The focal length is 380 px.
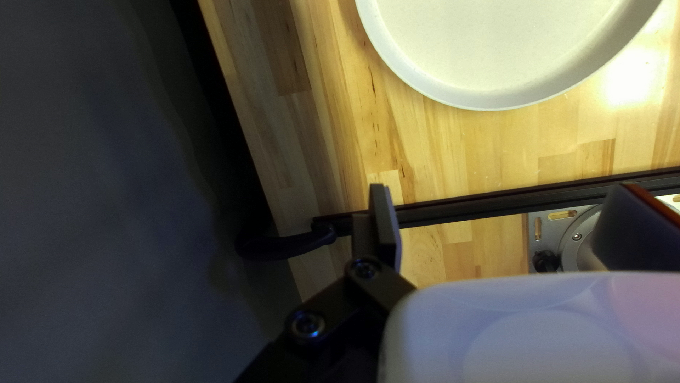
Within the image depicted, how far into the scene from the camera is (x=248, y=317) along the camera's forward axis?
535 mm

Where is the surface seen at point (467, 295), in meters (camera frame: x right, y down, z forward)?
(0.026, 0.019, 0.075)

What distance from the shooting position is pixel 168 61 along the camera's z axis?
0.448m

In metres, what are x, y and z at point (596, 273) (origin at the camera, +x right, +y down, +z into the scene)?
(0.055, 0.016, 0.081)

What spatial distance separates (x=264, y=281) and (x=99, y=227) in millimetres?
283

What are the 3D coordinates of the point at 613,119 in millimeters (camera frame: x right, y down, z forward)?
(259, -76, 357)

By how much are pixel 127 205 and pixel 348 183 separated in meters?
0.224

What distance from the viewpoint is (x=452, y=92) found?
1.168 ft

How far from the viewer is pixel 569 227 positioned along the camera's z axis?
1.335 feet

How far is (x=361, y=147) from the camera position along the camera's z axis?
15.71 inches

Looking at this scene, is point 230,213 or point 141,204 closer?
point 141,204

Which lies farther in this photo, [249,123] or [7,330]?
[249,123]

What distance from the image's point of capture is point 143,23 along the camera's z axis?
1.375 feet

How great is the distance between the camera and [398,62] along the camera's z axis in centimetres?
34.6

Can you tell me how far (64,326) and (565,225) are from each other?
0.477 meters

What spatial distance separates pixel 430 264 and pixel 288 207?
0.608 ft

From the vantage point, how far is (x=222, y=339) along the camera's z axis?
18.60 inches

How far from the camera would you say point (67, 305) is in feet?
0.972

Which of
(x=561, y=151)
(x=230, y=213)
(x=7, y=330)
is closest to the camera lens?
(x=7, y=330)

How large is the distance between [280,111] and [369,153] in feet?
0.337

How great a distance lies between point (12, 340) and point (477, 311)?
12.57 inches

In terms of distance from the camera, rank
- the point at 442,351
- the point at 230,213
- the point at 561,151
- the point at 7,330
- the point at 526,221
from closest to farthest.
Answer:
1. the point at 442,351
2. the point at 7,330
3. the point at 561,151
4. the point at 526,221
5. the point at 230,213
